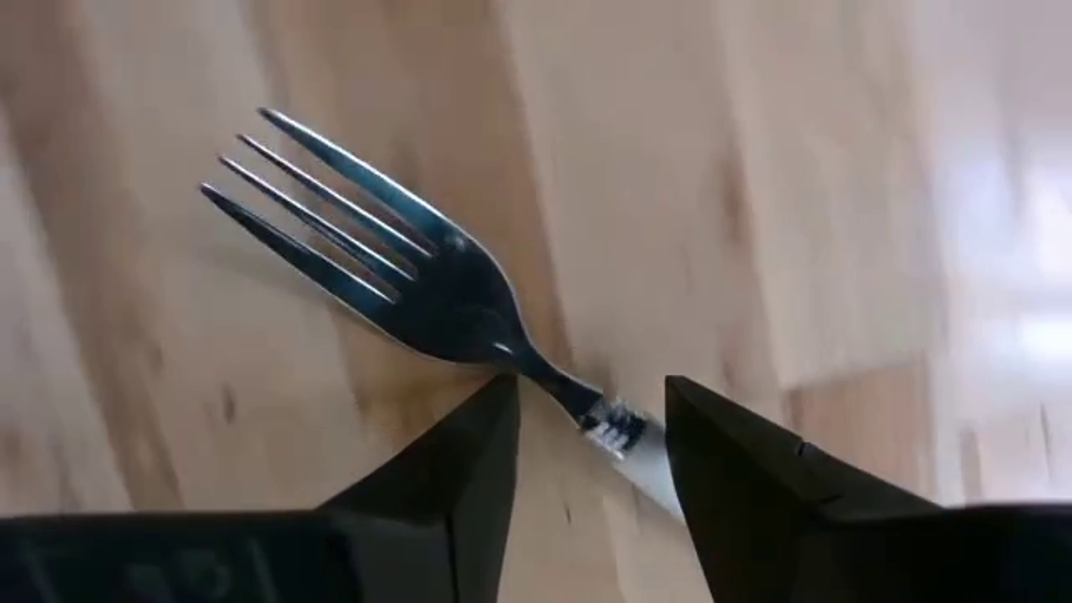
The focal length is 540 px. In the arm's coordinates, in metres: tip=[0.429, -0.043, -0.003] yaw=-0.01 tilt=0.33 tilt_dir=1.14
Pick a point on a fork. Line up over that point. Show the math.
Fork: pixel (411, 275)
Going straight down, the gripper lands at: (598, 393)
Error right in the image: about -0.037 m
Error up in the image: about 0.024 m
Image right, in the arm's axes = (cos(yaw), sin(yaw)) = (cos(-0.01), sin(-0.01)) = (1.000, -0.010)
Image up, in the arm's axes = (-sin(yaw), cos(yaw)) = (0.010, 1.000)
Move = error right * image right + error up * image up = -0.037 * (1.000, -0.010) + 0.024 * (0.010, 1.000) = (-0.037, 0.024) m
Goal = tip + move = (0.429, -0.043) + (-0.037, 0.024) = (0.392, -0.019) m
Length of the move = sqrt((-0.037)^2 + 0.024^2) = 0.044 m
Lined up already (within 0.02 m)? 0.044 >= 0.02, so no
